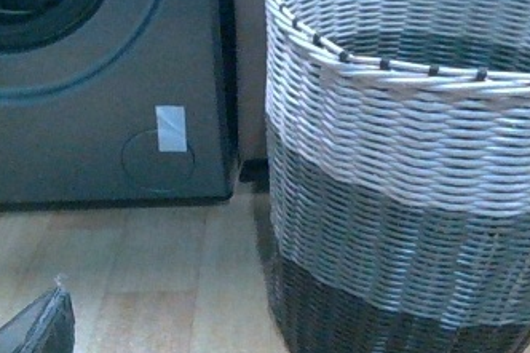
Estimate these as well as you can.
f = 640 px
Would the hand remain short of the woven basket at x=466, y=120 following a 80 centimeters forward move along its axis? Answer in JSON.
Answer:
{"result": false}
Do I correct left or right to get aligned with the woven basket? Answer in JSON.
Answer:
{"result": "right"}
